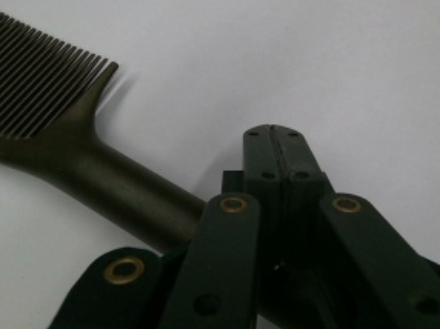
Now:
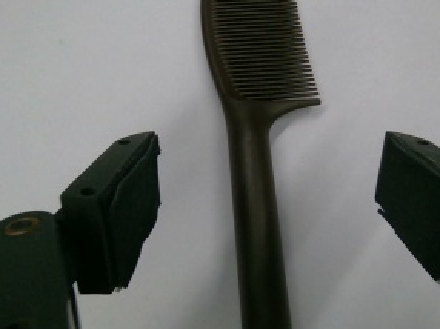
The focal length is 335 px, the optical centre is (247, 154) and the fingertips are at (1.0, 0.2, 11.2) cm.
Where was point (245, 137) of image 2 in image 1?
[79, 166]
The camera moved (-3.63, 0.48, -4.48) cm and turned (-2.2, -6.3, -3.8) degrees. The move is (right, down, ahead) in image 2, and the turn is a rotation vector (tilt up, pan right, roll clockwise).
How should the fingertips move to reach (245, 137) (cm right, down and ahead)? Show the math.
Same point in image 1: (79, 166)
Lens distortion: small
Without the rotation = (79, 166) rotated by (2.2, 6.3, 3.8) degrees = (123, 143)
Parallax in x = 123 - 245 = -122 px
Pixels from centre = 123 - 247 = -124 px
Depth = (focal length · move right - pixels from centre · move ahead) / parallax = (335 · (-3.63) - (-124) · (-4.48)) / (-122) = (-1216.05 - 555.52) / (-122) = -1771.57 / (-122) = 14.5 cm
Right of the camera = (x - centre x) · depth / focal length = (245 - 247) · 14.5 / 335 = -0.1 cm
Down from the camera = (y - centre y) · depth / focal length = (137 - 154) · 14.5 / 335 = -0.7 cm
From the fingertips = (right, down, depth) - fingertips = (-0.1, -0.7, 14.5) - (1.0, 0.2, 11.2) = (-1.1, -0.9, 3.3) cm
Would closing now pinch that exact spot? no
